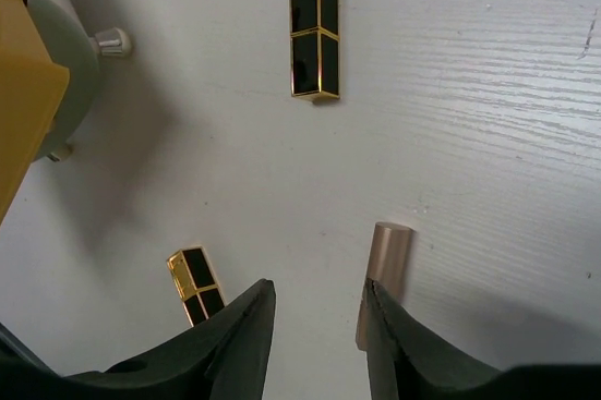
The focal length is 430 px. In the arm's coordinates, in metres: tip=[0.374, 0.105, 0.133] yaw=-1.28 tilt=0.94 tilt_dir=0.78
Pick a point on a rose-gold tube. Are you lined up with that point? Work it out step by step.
Rose-gold tube: at (388, 256)
Going straight down, the gripper lands at: (437, 254)
Offset right in the picture ≈ -0.025 m
Offset up in the picture ≈ -0.002 m
Picture right, in the arm's axes = (cos(yaw), sin(yaw)) = (cos(-1.28), sin(-1.28)) = (0.287, -0.958)
Picture up, in the arm's axes = (-sin(yaw), cos(yaw)) = (0.958, 0.287)
Move = offset right × picture right + offset up × picture up = -0.025 × (0.287, -0.958) + (-0.002) × (0.958, 0.287) = (-0.009, 0.023) m
New position = tip + move = (0.374, 0.105) + (-0.009, 0.023) = (0.365, 0.128) m
Distance to move = √((-0.009)² + 0.023²) = 0.025 m
Lined up (within 0.02 m)? 0.025 ≥ 0.02, so no
